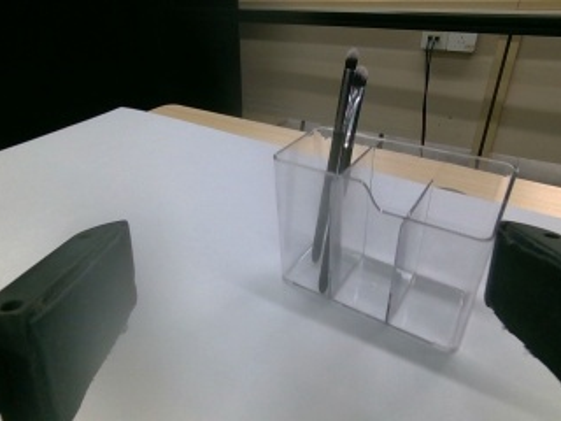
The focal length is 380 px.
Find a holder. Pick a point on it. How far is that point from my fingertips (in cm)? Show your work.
Where the fingertips would meet: at (306, 231), depth ≈ 11.2 cm
Holder: at (404, 249), depth ≈ 20.8 cm
Ahead = object depth − fingertip depth = 20.8 − 11.2 = 9.6 cm
Right of the fingertips ≈ 6.1 cm
Down from the fingertips ≈ 1.6 cm
Straight-line distance = √(ahead² + right² + down²) = √(9.6² + 6.1² + 1.6²) = 11.5 cm
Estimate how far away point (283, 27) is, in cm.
158.3
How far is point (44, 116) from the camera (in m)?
1.050
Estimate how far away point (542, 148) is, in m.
1.282
